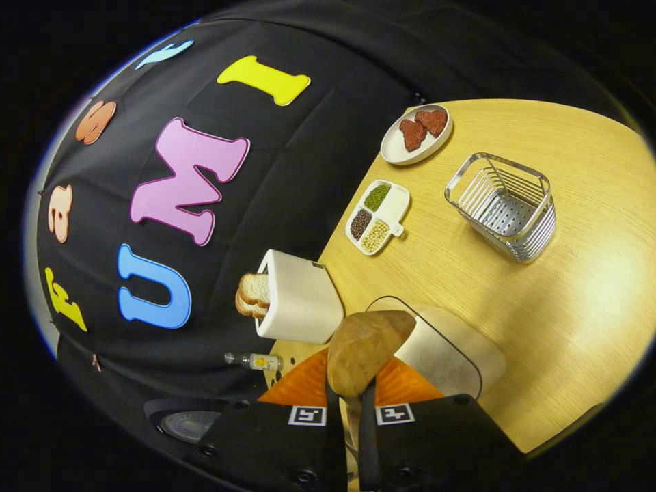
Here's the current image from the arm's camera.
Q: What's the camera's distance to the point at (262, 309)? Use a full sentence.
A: Looking through the camera, the point at (262, 309) is about 40.1 cm away.
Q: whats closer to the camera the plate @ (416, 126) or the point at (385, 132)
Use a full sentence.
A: The plate @ (416, 126) and the point at (385, 132) differ in depth, and the closer of them is the plate @ (416, 126).
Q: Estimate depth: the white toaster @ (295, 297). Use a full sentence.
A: The depth at the white toaster @ (295, 297) is 38.4 cm.
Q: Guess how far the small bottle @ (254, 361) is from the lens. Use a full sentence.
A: The distance from the camera to the small bottle @ (254, 361) is 57.8 cm.
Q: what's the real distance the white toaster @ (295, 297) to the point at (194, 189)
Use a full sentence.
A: As the crow flies, the white toaster @ (295, 297) to the point at (194, 189) is 46.9 cm.
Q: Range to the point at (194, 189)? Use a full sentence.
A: As far as I can tell, the point at (194, 189) is 53.7 cm from the camera.
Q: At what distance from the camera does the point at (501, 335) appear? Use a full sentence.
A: The camera sees the point at (501, 335) at a depth of 16.7 cm.
